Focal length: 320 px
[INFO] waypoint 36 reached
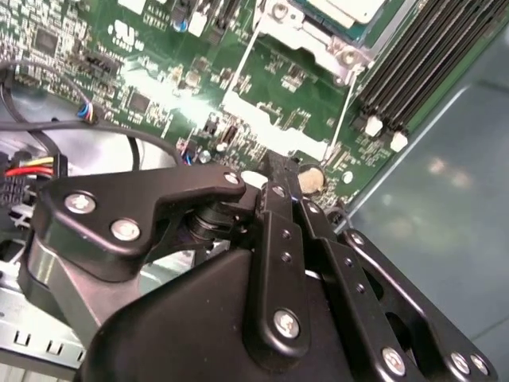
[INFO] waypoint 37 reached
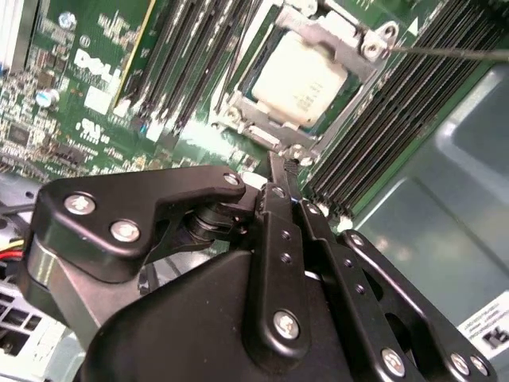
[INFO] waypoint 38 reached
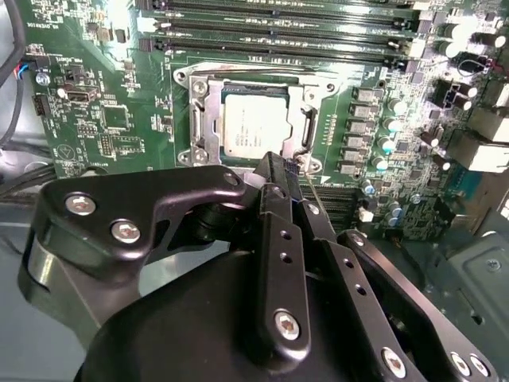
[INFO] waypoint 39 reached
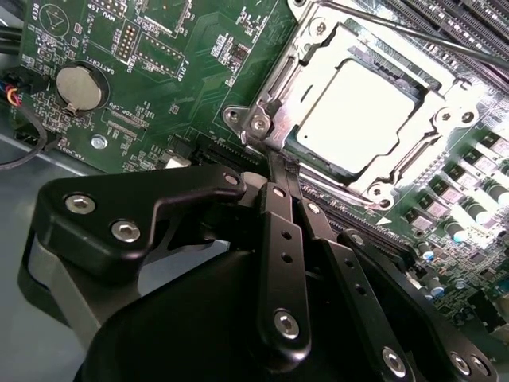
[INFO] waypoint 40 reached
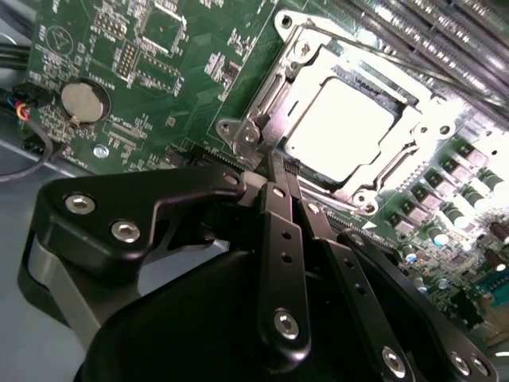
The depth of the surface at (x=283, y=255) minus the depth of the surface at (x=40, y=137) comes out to -6.6 cm.
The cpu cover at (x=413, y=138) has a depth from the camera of 15.4 cm.
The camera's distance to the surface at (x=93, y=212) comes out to 7.1 cm.
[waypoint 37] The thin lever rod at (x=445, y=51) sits 13.0 cm from the camera.
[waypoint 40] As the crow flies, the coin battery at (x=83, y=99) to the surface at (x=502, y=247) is 25.2 cm.
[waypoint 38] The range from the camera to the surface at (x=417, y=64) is 17.6 cm.
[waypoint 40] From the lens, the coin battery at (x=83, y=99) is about 15.0 cm away.
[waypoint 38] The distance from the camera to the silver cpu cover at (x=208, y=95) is 19.5 cm.
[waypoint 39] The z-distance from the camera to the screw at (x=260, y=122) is 14.5 cm.
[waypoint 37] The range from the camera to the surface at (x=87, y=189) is 7.5 cm.
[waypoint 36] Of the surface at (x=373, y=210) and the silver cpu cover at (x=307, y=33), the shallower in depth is the silver cpu cover at (x=307, y=33).
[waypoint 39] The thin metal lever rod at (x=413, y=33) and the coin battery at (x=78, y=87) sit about 14.5 cm from each other.
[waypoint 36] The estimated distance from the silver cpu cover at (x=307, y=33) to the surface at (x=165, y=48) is 8.1 cm.
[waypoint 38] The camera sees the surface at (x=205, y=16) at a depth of 17.7 cm.
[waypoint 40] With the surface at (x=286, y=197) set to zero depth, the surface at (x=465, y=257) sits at 7.9 cm.
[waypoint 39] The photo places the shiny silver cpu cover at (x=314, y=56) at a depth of 12.8 cm.
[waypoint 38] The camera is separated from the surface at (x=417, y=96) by 20.2 cm.
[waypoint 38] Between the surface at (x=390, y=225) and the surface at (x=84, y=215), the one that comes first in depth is the surface at (x=84, y=215).
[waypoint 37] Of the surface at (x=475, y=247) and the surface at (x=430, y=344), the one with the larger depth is the surface at (x=475, y=247).
